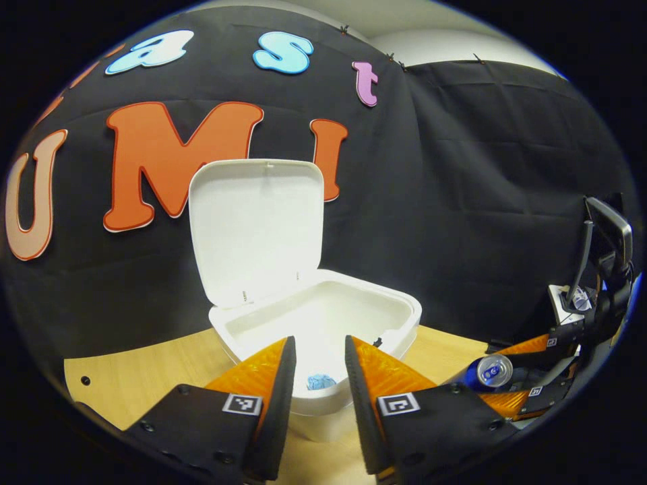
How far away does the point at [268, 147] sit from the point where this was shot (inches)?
13.0
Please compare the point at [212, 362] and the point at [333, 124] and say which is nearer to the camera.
point at [212, 362]
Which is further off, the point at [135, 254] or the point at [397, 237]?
point at [397, 237]
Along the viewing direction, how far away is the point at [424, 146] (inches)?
19.1
